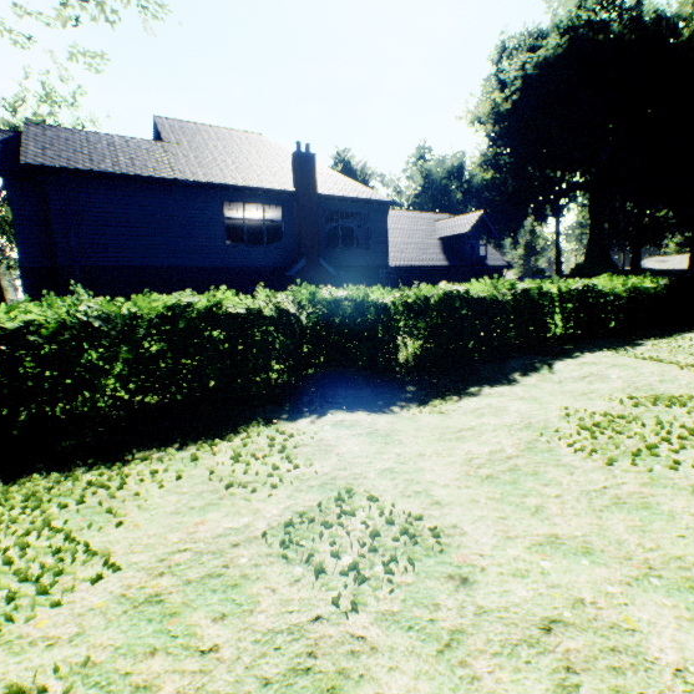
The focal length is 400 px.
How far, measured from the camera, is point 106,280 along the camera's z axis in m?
15.5

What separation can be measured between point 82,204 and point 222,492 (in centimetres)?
1484

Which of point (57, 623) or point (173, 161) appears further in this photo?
point (173, 161)

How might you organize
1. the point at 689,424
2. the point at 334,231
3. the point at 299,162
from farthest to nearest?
the point at 334,231, the point at 299,162, the point at 689,424

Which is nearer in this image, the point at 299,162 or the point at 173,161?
the point at 173,161

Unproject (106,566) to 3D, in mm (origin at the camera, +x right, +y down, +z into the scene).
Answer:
(-2145, 1952, 3568)

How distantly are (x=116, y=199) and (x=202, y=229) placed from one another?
10.7 ft

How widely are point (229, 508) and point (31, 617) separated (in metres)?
1.78

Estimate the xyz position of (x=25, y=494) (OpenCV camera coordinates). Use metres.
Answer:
(-3.91, 1.78, 4.87)

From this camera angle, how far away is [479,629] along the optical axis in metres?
2.71

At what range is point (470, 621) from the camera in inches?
110

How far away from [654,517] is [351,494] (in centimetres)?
320

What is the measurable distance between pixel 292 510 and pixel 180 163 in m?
17.4

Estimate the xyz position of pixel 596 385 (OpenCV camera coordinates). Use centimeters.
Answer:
(601, 92, 961)

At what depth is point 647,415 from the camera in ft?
23.8

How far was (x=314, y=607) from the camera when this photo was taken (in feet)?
9.74

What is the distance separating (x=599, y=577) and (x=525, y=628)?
954 millimetres

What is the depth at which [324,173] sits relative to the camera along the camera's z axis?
2163 centimetres

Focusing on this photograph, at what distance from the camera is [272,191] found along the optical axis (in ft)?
59.3

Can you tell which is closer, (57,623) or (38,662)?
(38,662)

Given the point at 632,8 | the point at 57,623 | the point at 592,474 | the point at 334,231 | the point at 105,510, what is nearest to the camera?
the point at 57,623

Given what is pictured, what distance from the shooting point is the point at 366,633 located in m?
2.72

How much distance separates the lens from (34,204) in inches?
571
